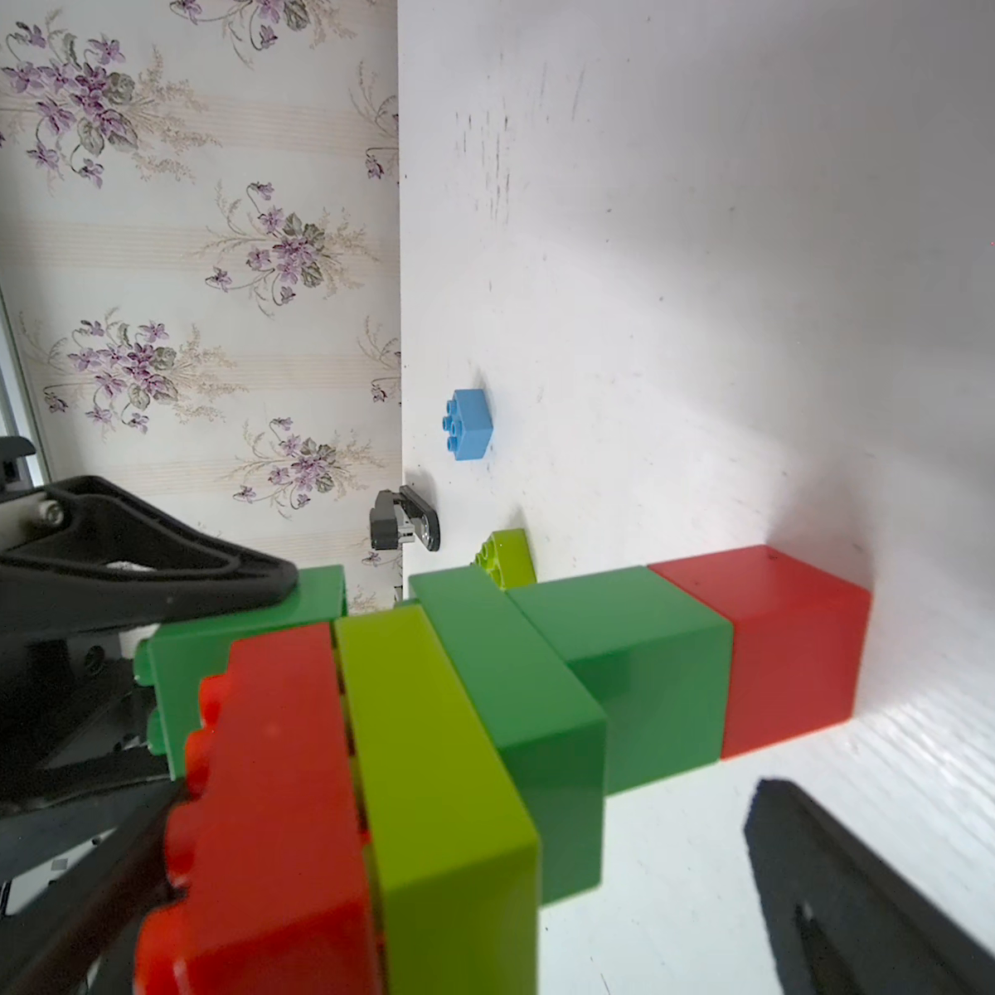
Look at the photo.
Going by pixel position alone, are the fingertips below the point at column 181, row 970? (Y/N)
N
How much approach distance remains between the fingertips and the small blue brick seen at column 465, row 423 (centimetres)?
26.5 cm
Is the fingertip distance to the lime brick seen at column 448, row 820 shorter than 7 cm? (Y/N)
Y
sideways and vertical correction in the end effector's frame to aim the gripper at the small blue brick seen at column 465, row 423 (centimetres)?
0.8 cm left; 3.0 cm down
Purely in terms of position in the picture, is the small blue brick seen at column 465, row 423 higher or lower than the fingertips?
higher
